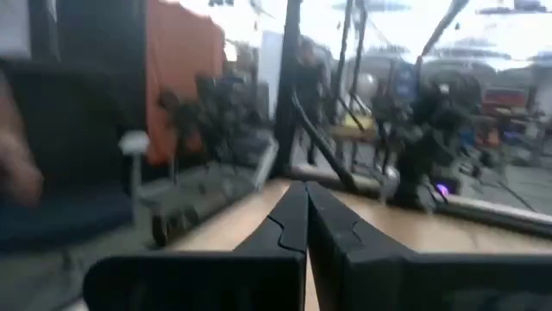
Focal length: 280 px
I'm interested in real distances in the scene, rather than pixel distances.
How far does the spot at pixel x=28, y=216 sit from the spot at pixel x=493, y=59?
Straight-line distance, the spot at pixel x=493, y=59 to the spot at pixel x=28, y=216: 4.87 metres.
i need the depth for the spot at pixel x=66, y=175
The camera's distance to the spot at pixel x=66, y=175 comes out to 1.29 metres.
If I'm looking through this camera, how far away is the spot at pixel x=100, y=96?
The depth of the spot at pixel x=100, y=96 is 1.37 metres.
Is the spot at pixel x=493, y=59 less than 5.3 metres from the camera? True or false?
true
